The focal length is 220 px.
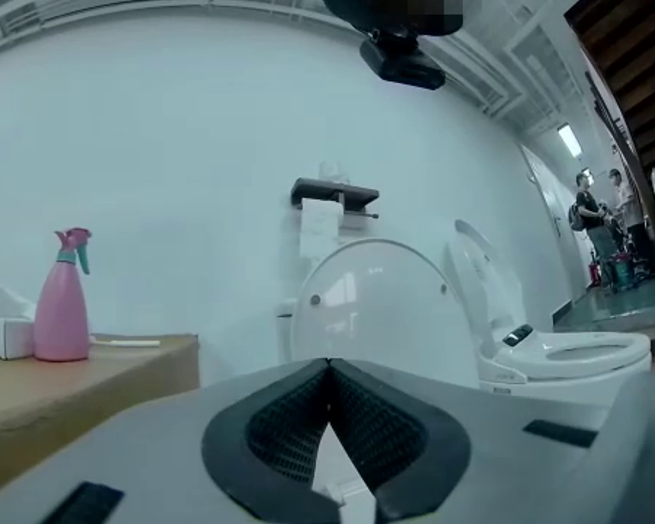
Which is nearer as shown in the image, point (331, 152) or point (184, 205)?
point (184, 205)

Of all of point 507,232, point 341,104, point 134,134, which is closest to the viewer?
point 134,134

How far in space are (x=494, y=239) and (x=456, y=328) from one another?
1.11 m

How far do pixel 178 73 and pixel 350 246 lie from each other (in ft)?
3.80

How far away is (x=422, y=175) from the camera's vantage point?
105.2cm

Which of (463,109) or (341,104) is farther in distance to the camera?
(463,109)

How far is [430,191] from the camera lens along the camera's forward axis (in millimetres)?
1034

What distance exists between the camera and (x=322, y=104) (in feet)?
3.09

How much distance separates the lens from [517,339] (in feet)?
2.00

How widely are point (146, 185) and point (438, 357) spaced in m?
0.91

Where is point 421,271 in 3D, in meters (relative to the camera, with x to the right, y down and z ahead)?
(0.195, 0.020, 0.437)

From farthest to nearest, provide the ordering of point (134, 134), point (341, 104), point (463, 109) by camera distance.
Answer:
point (463, 109), point (341, 104), point (134, 134)

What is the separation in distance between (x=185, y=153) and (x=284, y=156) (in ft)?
1.17

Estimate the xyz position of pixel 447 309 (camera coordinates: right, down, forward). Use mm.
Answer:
(251, 100, 423)

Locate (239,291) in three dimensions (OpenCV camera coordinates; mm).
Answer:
(-247, 85, 587)

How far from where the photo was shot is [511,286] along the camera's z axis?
33.65 inches

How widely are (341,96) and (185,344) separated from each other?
1.29 m

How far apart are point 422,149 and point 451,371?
120.2 centimetres

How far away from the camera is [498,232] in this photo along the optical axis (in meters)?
1.22

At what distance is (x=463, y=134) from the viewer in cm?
147.6

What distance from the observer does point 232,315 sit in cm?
56.3

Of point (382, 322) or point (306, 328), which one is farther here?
point (382, 322)

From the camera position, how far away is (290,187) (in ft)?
2.43
